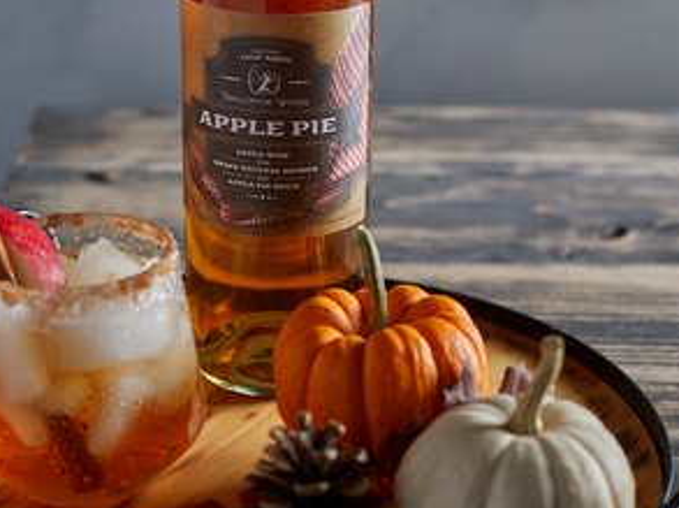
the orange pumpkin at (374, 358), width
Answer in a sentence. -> Width-wise, the orange pumpkin at (374, 358) comes in at 3.1in.
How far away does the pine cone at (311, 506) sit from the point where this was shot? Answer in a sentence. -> The camera's distance to the pine cone at (311, 506) comes out to 19.2in.
